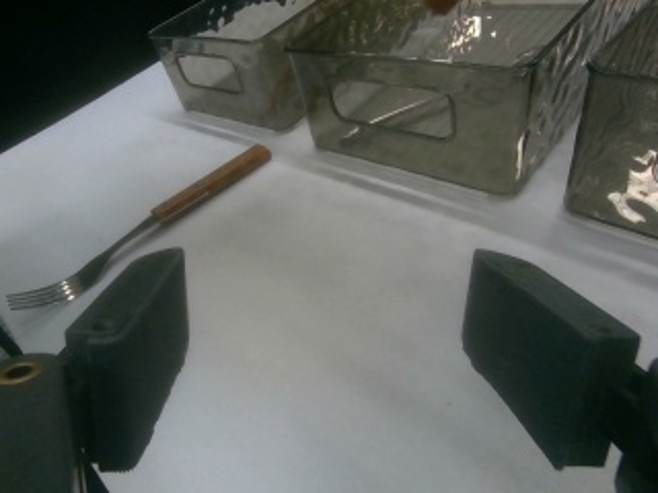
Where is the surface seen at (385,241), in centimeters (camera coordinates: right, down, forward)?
(3.1, -0.3, 25.4)

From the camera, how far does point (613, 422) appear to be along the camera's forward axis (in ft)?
0.24

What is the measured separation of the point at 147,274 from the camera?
0.276 ft

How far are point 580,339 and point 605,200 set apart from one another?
177 mm

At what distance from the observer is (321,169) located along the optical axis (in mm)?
315

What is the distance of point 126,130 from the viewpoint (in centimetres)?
42.9

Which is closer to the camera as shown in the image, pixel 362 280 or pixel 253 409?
pixel 253 409

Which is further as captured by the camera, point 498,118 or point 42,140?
point 42,140

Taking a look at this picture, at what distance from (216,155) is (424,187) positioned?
0.571 feet

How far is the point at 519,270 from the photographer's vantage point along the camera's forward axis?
0.09m

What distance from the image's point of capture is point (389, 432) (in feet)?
0.59

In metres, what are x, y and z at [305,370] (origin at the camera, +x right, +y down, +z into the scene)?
(-0.011, 0.057, 0.205)

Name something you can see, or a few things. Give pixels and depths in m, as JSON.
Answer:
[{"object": "fork", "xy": [190, 196], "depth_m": 0.307}]

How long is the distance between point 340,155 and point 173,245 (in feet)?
0.43

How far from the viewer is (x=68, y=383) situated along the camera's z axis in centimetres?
6.2

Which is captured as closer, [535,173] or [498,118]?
[498,118]

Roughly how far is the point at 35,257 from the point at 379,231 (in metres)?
0.25

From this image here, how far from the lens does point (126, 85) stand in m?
0.52
